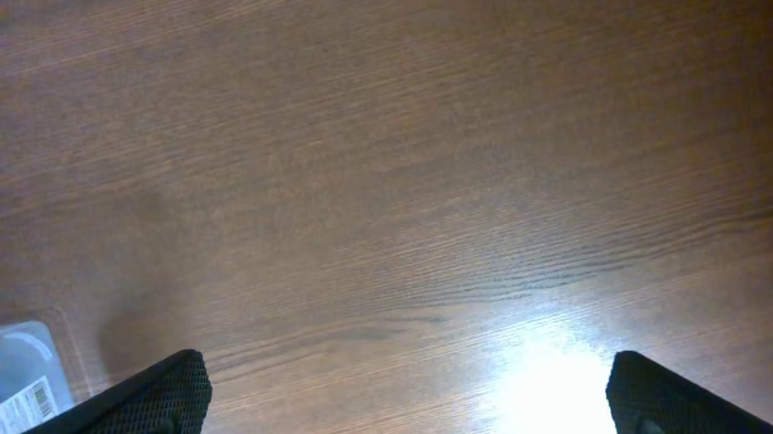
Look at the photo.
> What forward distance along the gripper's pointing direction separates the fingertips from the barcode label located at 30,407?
Approx. 14.1 cm.
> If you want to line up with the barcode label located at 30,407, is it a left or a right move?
Left.
